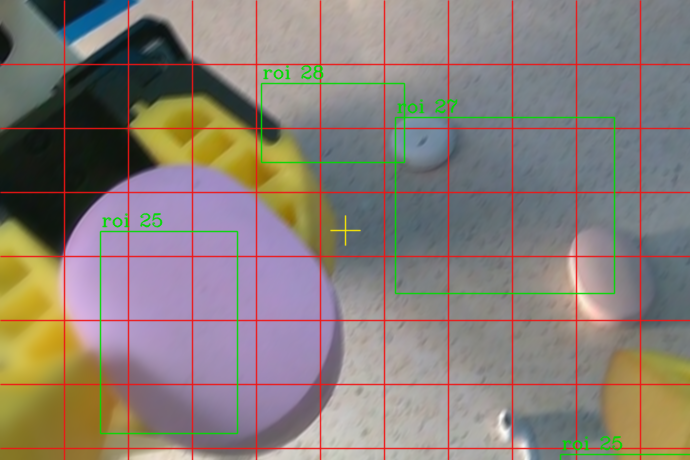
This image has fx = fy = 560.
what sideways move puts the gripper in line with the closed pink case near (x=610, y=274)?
Right: 0.149 m.
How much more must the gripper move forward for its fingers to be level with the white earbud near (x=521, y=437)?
Approximately 0.135 m.
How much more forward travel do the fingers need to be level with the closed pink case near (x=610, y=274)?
Approximately 0.195 m.
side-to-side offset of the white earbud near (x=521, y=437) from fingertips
Right: 0.090 m.
